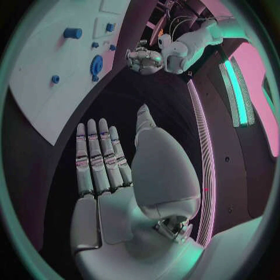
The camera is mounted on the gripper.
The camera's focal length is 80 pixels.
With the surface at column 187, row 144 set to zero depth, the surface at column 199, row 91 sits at 63 cm.
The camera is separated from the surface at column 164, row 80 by 152 cm.
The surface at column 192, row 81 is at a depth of 217 cm.
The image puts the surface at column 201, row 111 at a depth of 163 cm.
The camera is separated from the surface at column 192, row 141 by 131 cm.
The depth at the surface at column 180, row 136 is 116 cm.
